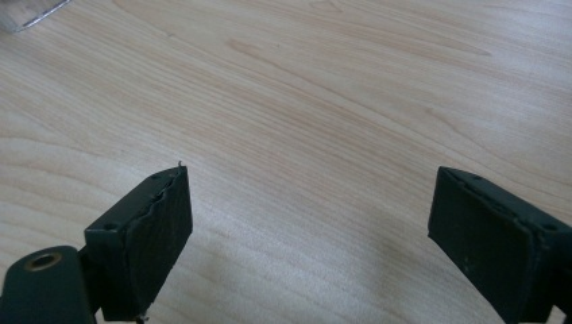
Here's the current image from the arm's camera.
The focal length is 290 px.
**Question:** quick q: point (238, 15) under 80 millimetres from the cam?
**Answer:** No

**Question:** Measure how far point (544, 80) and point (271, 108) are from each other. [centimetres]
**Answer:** 15.2 centimetres

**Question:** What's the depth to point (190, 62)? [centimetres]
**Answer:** 16.5 centimetres

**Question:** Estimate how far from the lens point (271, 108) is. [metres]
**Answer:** 0.150 metres

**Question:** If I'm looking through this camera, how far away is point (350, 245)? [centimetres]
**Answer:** 11.8 centimetres

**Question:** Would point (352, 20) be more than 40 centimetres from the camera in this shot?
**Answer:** No

